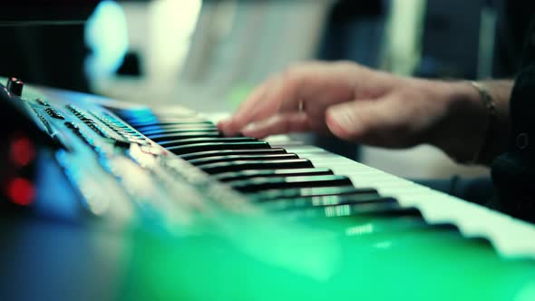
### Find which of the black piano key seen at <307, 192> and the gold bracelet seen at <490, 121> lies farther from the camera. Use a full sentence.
As for the black piano key seen at <307, 192> and the gold bracelet seen at <490, 121>, the farther away is the gold bracelet.

